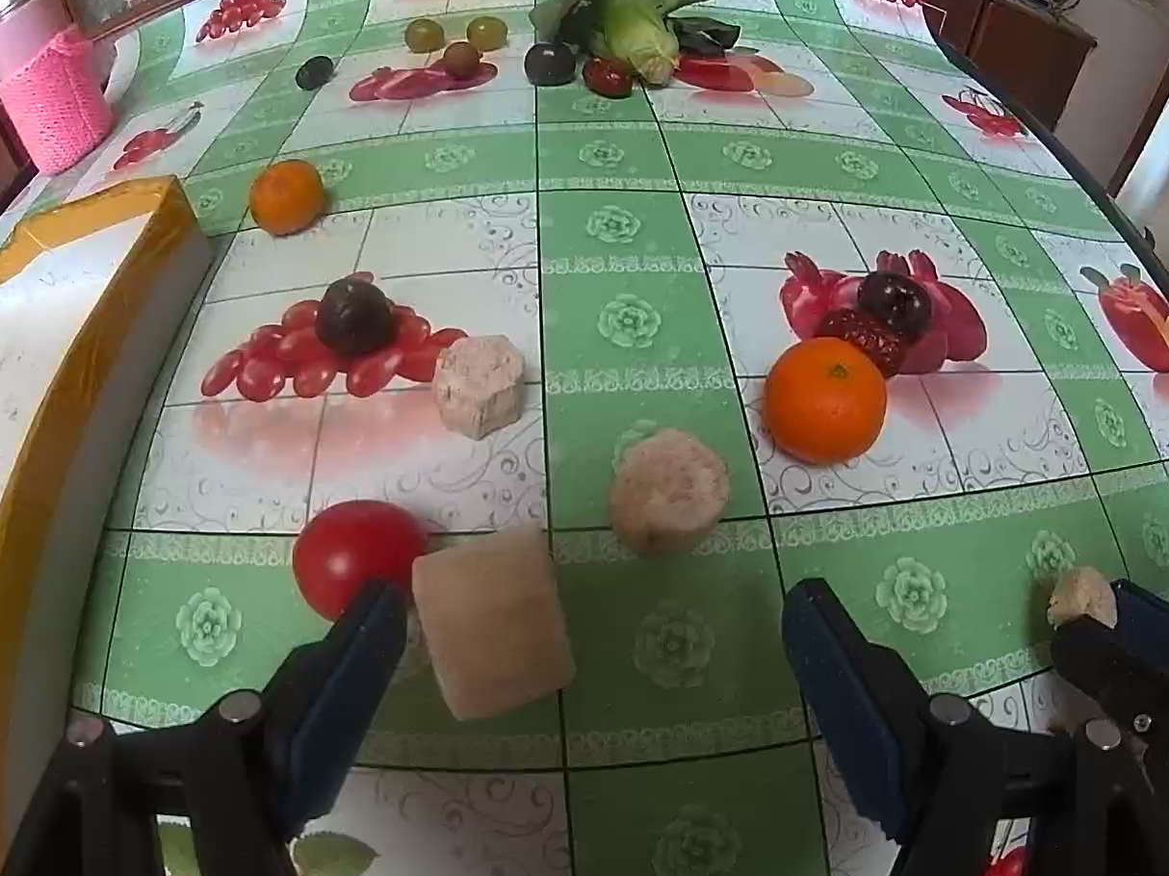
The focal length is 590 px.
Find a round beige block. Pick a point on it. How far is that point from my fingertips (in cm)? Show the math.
Where the fingertips would meet: pixel (590, 581), depth ≈ 13.1 cm
Round beige block: pixel (667, 489), depth ≈ 14.1 cm
Ahead = object depth − fingertip depth = 14.1 − 13.1 = 1.0 cm
Right of the fingertips ≈ 1.9 cm
Down from the fingertips ≈ -2.0 cm
Straight-line distance = √(ahead² + right² + down²) = √(1.0² + 1.9² + (-2.0)²) = 2.9 cm
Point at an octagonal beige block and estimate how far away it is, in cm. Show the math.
Location: (478, 383)
Edges: (478, 336), (478, 440)
Size in the image = 440 − 336 = 104 px
True size ≈ 2.8 cm
Distance from the camera = focal length × true size ÷ size in the image = 590 × 2.8 ÷ 104 = 15.9 cm
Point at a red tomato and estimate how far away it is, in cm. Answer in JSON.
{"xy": [354, 556], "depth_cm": 11.9}
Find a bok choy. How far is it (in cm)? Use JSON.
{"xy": [630, 11], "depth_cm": 26.5}
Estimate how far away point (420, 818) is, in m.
0.11
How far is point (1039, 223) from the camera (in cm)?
24.0
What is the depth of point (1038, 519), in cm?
15.0
